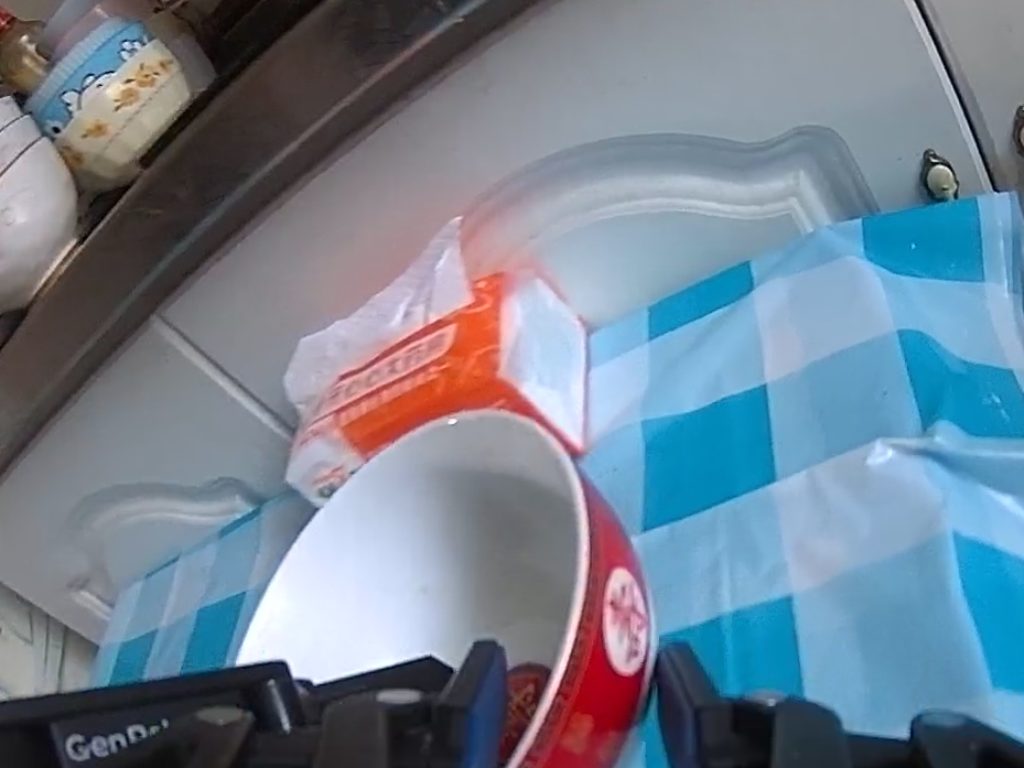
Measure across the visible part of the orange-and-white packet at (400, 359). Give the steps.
Real size ≈ 15.1 cm
Endpoints: (288, 381), (582, 326)
Apparent size = √((582 - 288)² + (381 - 326)²) = 299 px
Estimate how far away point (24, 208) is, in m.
0.39
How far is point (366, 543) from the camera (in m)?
0.20
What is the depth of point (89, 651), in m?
0.76
